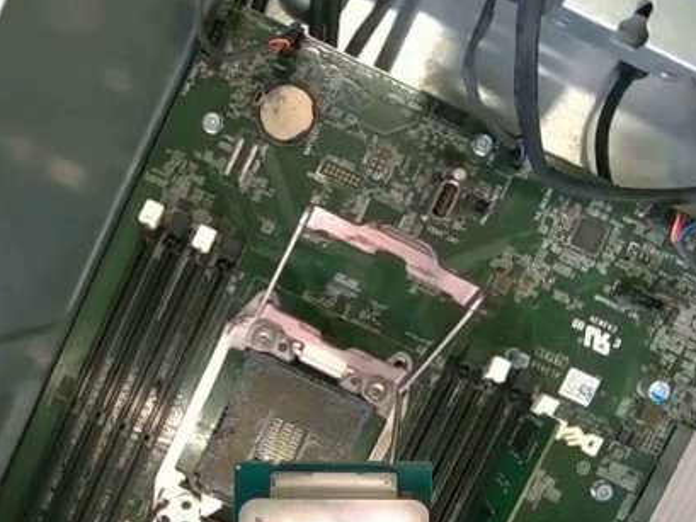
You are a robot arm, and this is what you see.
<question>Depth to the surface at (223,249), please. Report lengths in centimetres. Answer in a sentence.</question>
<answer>From the lens, the surface at (223,249) is about 23.7 cm away.</answer>
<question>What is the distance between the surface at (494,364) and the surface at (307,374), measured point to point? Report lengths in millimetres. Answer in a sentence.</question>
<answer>The vector from the surface at (494,364) to the surface at (307,374) has a length of 69 mm.</answer>
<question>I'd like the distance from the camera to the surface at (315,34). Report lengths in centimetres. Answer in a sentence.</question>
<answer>The depth of the surface at (315,34) is 26.8 cm.</answer>
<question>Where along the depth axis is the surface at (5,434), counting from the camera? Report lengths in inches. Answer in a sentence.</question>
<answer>The surface at (5,434) has a depth from the camera of 9.5 in.</answer>
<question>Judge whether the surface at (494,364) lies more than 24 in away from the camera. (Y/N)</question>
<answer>N.</answer>
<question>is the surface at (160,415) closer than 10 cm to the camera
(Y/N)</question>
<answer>N.</answer>
